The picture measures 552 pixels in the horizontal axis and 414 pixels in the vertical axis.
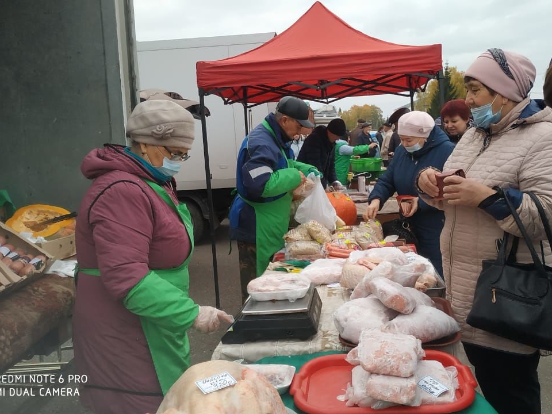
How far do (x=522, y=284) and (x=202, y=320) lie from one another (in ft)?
4.47

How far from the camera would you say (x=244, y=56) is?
5.22 meters

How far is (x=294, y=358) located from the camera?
173cm

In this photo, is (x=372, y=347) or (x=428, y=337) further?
(x=428, y=337)

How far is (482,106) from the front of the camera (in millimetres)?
1956

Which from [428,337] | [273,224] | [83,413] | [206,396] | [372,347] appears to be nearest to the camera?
[206,396]

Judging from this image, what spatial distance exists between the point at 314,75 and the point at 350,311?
351 cm

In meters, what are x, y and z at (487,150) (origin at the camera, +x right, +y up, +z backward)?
(1.01, 0.27, -2.00)

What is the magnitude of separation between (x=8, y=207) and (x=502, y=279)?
3540 mm

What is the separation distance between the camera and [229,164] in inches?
319

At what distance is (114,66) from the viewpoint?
3104mm

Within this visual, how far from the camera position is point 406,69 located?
4.66 m

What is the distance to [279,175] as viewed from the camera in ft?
12.3

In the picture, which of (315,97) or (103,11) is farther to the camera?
(315,97)

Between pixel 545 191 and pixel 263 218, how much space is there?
8.27 ft

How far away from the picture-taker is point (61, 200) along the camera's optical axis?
3.64m

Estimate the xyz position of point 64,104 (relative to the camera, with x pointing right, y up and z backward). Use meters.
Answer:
(-1.60, 0.78, -3.34)

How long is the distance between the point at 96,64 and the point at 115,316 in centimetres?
205

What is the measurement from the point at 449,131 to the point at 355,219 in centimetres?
137

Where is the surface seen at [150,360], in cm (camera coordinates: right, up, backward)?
(-56, -68, -194)

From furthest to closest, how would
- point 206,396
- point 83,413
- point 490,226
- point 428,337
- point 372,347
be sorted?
point 83,413
point 490,226
point 428,337
point 372,347
point 206,396

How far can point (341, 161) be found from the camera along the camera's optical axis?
10.3 meters
